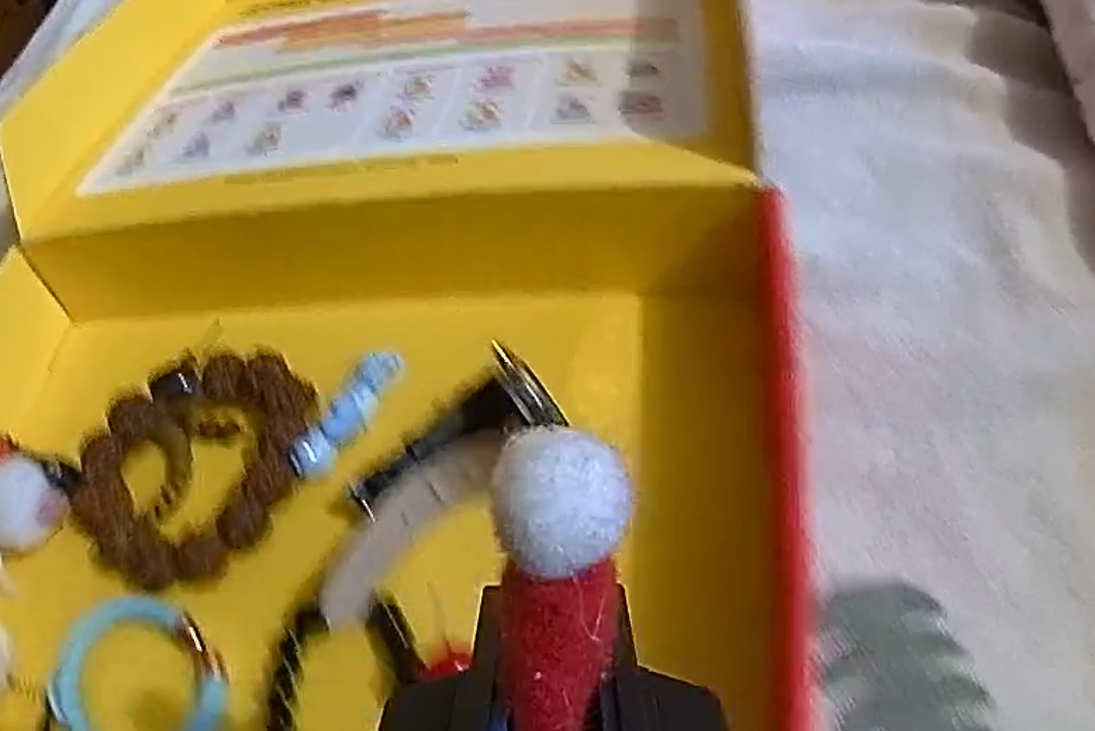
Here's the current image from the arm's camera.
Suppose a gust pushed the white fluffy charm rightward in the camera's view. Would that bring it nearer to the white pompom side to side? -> yes
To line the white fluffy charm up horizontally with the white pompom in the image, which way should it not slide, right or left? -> left
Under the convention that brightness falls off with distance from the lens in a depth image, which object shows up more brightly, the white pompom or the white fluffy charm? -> the white pompom
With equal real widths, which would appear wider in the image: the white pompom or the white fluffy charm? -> the white pompom
